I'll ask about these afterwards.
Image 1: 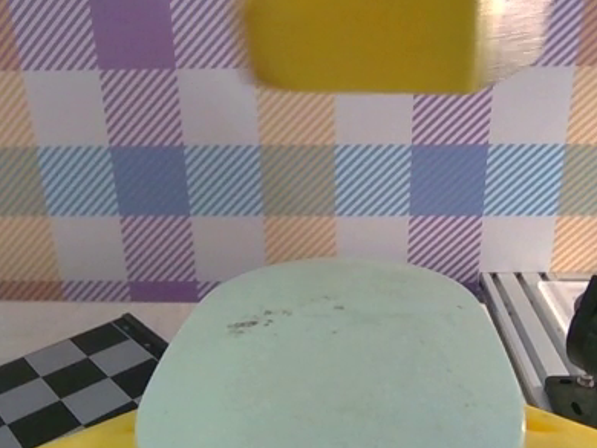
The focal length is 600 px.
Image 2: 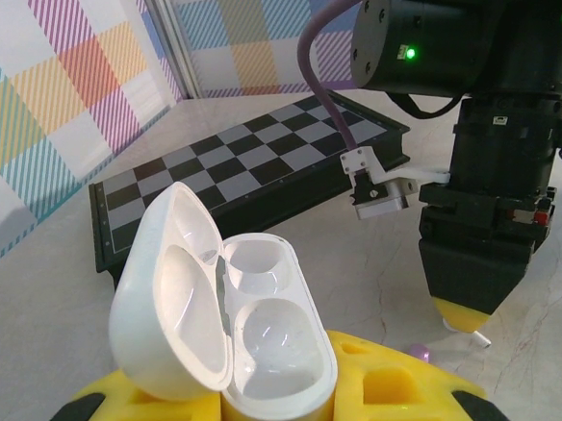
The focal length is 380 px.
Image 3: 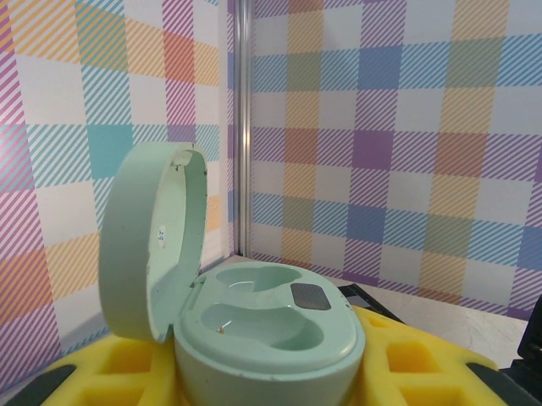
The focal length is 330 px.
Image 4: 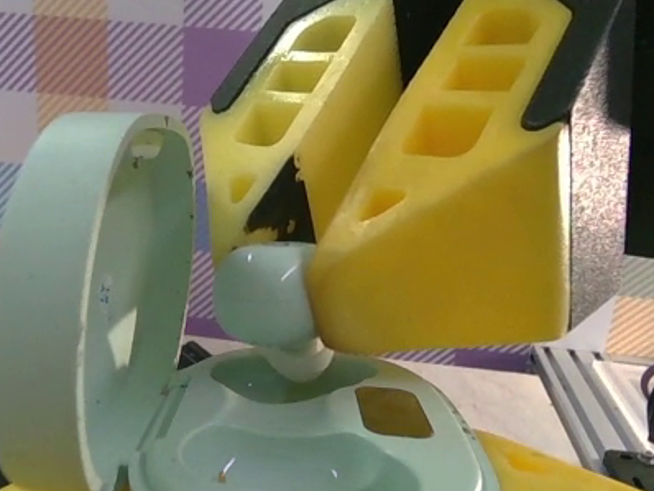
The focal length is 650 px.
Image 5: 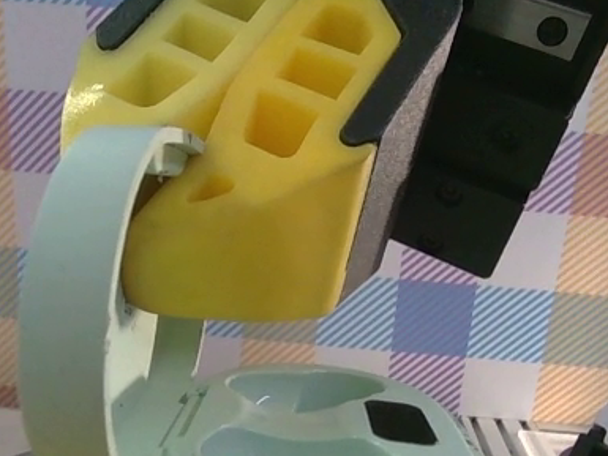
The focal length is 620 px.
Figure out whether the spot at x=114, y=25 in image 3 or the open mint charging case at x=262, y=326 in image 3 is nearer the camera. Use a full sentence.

Of the open mint charging case at x=262, y=326 in image 3 and the spot at x=114, y=25 in image 3, the camera is closer to the open mint charging case at x=262, y=326 in image 3.

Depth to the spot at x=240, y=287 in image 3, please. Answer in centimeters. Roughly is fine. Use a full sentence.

The estimated depth of the spot at x=240, y=287 in image 3 from the camera is 9 centimeters.

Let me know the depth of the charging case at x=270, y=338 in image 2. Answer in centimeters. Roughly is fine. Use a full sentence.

From the lens, the charging case at x=270, y=338 in image 2 is about 7 centimeters away.

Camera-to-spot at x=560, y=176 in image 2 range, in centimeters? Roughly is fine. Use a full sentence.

The distance from the camera to the spot at x=560, y=176 in image 2 is 38 centimeters.

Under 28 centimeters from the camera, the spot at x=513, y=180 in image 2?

yes

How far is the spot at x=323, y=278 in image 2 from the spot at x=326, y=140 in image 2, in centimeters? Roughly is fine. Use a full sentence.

The distance from the spot at x=323, y=278 in image 2 to the spot at x=326, y=140 in image 2 is 18 centimeters.

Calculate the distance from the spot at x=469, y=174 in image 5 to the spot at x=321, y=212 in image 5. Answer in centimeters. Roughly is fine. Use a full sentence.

The spot at x=469, y=174 in image 5 and the spot at x=321, y=212 in image 5 sit about 7 centimeters from each other.

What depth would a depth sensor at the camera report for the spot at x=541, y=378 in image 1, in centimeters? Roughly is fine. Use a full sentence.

In camera coordinates, the spot at x=541, y=378 in image 1 has a depth of 54 centimeters.

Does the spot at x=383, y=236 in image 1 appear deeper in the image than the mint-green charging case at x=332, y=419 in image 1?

yes

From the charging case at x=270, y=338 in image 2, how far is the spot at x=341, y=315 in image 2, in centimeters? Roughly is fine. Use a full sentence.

The vector from the charging case at x=270, y=338 in image 2 to the spot at x=341, y=315 in image 2 has a length of 24 centimeters.

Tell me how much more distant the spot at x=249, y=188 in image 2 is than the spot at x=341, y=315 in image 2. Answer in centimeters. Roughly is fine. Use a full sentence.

With the spot at x=341, y=315 in image 2 set to zero depth, the spot at x=249, y=188 in image 2 sits at 9 centimeters.

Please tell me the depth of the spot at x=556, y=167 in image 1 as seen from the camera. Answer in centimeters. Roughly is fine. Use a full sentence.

The distance between the lens and the spot at x=556, y=167 in image 1 is 68 centimeters.

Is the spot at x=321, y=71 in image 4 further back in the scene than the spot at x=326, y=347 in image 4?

yes

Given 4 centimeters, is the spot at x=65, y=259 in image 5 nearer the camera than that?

no

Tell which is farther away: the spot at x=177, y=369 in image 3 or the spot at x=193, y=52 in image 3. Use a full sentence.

Ranking the spot at x=177, y=369 in image 3 and the spot at x=193, y=52 in image 3 by depth, the farther comes out as the spot at x=193, y=52 in image 3.

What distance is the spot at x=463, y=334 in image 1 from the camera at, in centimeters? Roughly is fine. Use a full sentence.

The distance from the camera to the spot at x=463, y=334 in image 1 is 7 centimeters.

